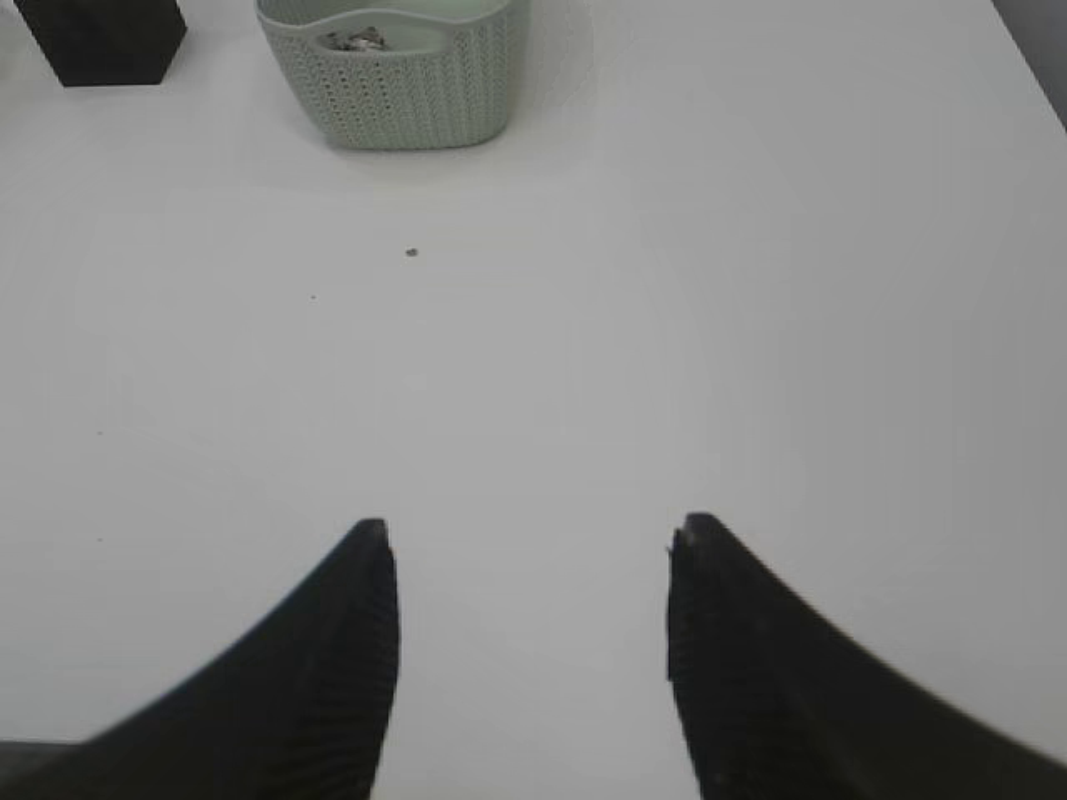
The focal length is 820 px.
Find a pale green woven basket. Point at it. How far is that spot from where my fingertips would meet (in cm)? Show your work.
Where the fingertips would meet: pixel (529, 540), depth ≈ 12.1 cm
Pale green woven basket: pixel (430, 92), depth ≈ 46.8 cm
Ahead = object depth − fingertip depth = 46.8 − 12.1 = 34.7 cm
Right of the fingertips ≈ -5.9 cm
Down from the fingertips ≈ -18.3 cm
Distance = √(ahead² + right² + down²) = √(34.7² + (-5.9)² + (-18.3)²) = 39.7 cm
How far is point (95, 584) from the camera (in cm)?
35.4
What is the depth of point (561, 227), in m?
0.47
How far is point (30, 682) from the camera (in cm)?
33.1
